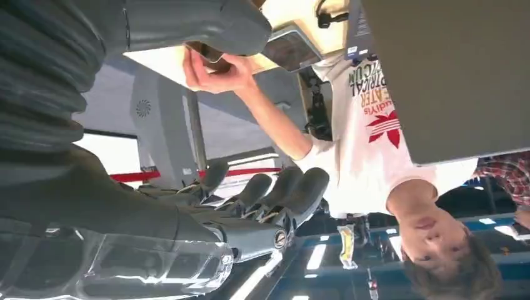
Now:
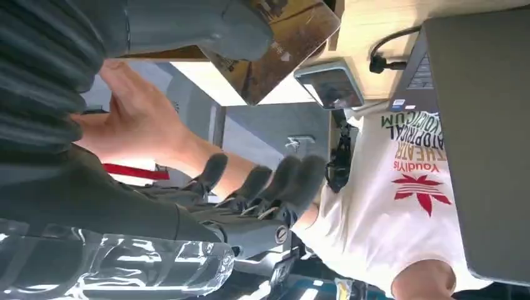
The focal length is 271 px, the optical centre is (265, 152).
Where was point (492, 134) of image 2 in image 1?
[417, 58]
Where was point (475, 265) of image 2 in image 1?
[415, 157]
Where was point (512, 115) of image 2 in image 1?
[430, 40]
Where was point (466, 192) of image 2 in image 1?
[404, 108]
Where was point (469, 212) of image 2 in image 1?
[408, 121]
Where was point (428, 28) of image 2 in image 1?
out of view
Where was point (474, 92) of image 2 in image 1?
[400, 28]
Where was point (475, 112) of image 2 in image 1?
[403, 44]
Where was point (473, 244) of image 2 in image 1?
[413, 143]
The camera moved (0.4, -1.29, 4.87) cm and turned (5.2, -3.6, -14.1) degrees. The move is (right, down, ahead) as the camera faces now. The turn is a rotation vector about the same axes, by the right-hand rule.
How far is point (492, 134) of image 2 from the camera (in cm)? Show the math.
In image 1: (417, 58)
Lens distortion: small
With the camera's turn undone = (417, 58) rotated by (-5.2, 3.6, 14.1) degrees = (453, 124)
Disparity in x = 453 - 492 = -39 px
Pixels from centre = 453 - 265 = 188 px
Depth = (focal length * move right - pixels from centre * move ahead) / disparity = (271 * 0.4 - 188 * 4.87) / (-39) = (108.4 - 915.56) / (-39) = -807.16 / (-39) = 20.7 cm
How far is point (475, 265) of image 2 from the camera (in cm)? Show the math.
In image 1: (415, 157)
Lens distortion: small
With the camera's turn undone = (415, 157) rotated by (-5.2, 3.6, 14.1) degrees = (431, 223)
Disparity in x = 431 - 475 = -44 px
Pixels from centre = 431 - 265 = 166 px
Depth = (focal length * move right - pixels from centre * move ahead) / disparity = (271 * 0.4 - 166 * 4.87) / (-44) = (108.4 - 808.42) / (-44) = -700.02 / (-44) = 15.9 cm
